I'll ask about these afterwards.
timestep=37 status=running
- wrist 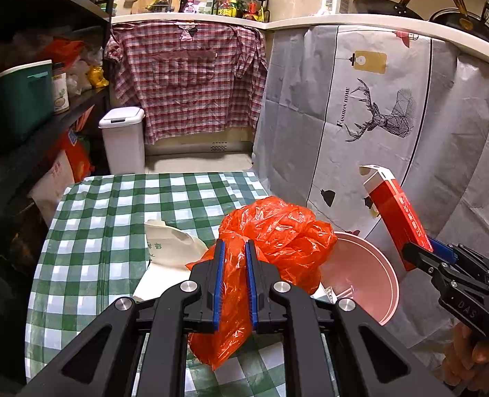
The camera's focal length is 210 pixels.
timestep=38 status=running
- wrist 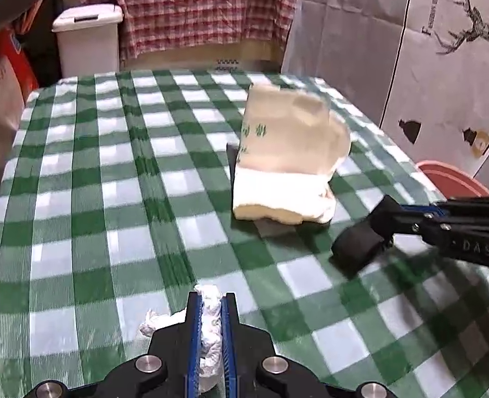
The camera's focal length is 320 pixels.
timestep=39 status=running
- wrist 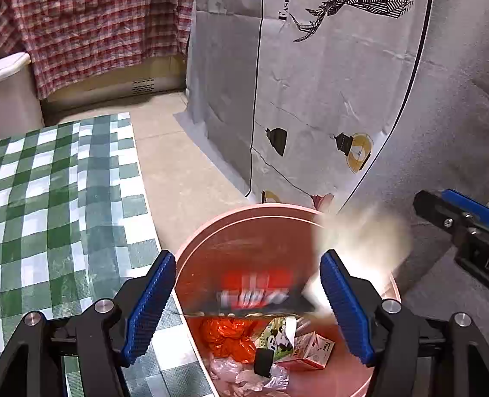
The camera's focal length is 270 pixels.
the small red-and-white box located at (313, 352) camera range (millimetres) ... 317
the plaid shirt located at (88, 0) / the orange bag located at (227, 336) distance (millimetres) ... 1061
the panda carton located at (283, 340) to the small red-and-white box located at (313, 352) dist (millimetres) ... 72
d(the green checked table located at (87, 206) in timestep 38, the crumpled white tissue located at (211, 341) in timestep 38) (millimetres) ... 178
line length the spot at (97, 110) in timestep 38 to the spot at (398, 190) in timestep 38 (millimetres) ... 359
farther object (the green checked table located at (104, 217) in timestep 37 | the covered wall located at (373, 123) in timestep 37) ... covered wall
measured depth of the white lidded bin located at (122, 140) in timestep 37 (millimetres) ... 767
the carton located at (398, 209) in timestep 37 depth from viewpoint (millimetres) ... 163
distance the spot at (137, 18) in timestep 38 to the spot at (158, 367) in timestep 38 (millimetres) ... 1090
